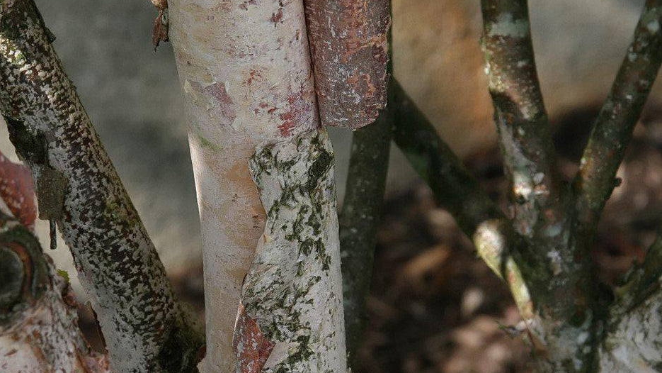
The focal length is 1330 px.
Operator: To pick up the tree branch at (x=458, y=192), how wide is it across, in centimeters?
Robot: Just about 2.9 cm.
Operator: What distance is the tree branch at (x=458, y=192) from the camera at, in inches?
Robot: Approximately 33.9 in.
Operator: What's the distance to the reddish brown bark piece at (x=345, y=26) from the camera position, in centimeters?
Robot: The camera is 59.8 cm from the reddish brown bark piece at (x=345, y=26).
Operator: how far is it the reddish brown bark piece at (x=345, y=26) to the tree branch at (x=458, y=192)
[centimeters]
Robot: Roughly 28.5 cm in a straight line.
